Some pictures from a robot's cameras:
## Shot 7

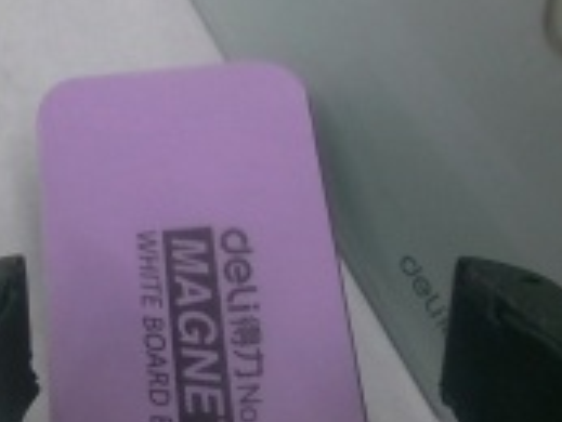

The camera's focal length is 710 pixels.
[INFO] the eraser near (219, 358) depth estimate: 0.112m
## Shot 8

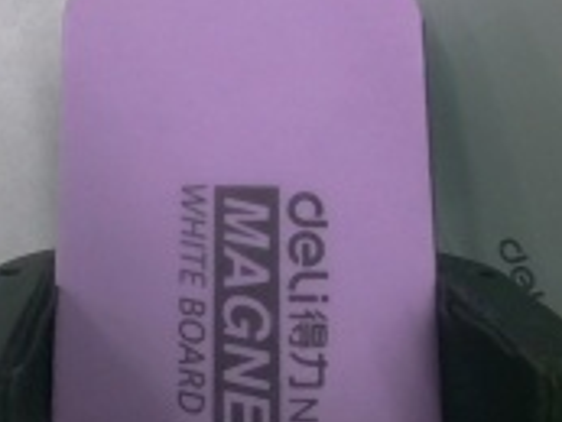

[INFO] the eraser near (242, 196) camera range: 0.084m
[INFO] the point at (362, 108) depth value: 0.084m
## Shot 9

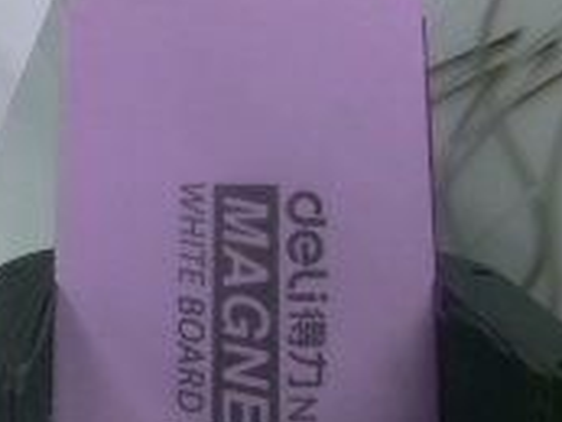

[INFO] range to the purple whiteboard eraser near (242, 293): 0.086m
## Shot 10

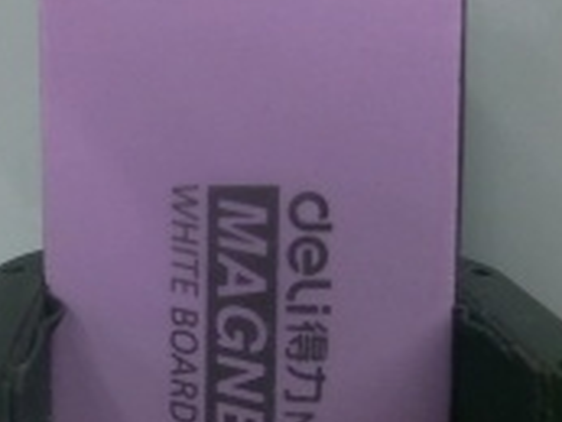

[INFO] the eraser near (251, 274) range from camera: 0.084m
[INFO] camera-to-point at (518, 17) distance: 0.119m
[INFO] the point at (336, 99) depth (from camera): 0.084m
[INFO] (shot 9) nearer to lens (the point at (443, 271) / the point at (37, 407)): the point at (37, 407)
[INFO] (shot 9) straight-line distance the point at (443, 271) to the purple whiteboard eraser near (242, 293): 0.027m
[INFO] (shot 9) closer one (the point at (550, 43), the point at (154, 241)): the point at (154, 241)
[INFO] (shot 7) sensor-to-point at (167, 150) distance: 0.125m
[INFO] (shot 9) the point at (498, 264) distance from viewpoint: 0.150m
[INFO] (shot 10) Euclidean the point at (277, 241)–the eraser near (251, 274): 0.005m
